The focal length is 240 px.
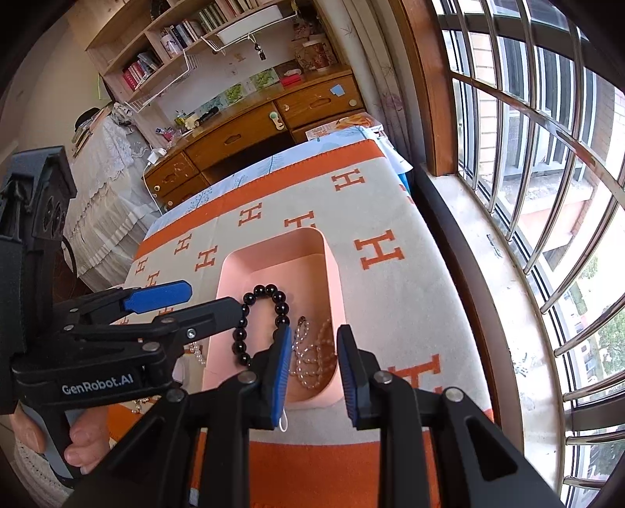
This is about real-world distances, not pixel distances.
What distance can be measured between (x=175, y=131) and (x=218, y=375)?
1585mm

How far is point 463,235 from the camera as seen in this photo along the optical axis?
0.605 meters

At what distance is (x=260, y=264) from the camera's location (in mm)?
298

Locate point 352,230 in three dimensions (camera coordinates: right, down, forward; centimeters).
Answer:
(4.8, -4.7, 28.7)

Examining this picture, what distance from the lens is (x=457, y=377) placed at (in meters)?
0.155

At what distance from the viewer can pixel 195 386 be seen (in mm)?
243

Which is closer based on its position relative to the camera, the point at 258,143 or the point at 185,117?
the point at 258,143

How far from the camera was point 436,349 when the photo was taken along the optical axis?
176 mm

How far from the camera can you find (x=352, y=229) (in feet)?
0.946

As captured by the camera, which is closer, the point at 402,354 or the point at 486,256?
the point at 402,354

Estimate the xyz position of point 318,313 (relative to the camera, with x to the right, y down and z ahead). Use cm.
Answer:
(0.5, 4.5, 23.8)

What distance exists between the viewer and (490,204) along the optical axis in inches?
22.06

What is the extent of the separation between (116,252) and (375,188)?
1.741 m

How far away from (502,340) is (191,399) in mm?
628

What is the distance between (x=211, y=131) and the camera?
871mm

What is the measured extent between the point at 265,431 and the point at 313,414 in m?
0.053

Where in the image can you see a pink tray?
[332,270]

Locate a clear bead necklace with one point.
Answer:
(313, 352)

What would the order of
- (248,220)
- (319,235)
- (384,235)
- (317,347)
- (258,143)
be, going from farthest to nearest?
(258,143) → (248,220) → (384,235) → (319,235) → (317,347)

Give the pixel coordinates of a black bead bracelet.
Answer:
(242,332)
